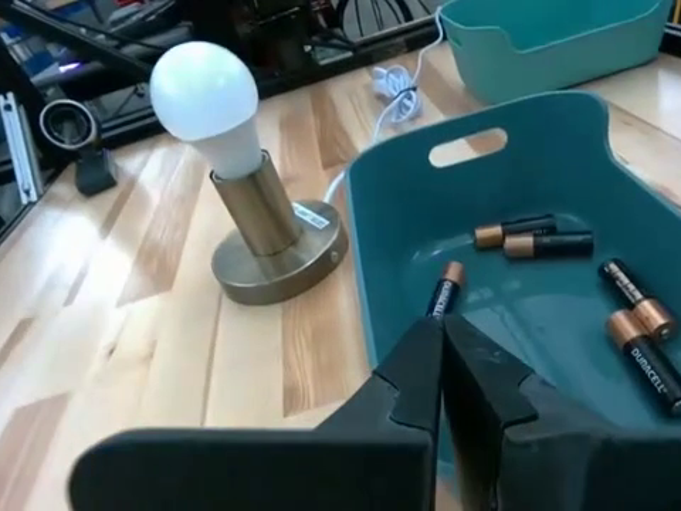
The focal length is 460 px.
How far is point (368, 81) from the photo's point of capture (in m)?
0.608

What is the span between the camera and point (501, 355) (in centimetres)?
7.8

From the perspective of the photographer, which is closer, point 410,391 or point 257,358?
point 410,391

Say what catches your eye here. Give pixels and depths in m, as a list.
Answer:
- black batteries (649, 361): 0.180 m

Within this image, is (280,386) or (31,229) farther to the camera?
(31,229)

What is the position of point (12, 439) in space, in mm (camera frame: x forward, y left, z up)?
(290, 191, -108)

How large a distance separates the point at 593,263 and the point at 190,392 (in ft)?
0.787

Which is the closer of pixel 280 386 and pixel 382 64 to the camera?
pixel 280 386

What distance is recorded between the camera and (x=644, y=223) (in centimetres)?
20.5

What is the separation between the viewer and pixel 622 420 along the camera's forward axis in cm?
17.4

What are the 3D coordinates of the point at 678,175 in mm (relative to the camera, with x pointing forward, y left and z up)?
(277, -222, 53)

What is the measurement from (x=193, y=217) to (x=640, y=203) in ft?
1.211

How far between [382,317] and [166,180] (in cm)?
42.3

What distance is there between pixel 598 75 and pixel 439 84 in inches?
6.90

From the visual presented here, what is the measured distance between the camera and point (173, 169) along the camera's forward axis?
1.856 ft

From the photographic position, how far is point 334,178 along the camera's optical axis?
1.399 feet

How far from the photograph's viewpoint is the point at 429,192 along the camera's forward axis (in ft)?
0.915

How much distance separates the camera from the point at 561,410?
0.059 meters
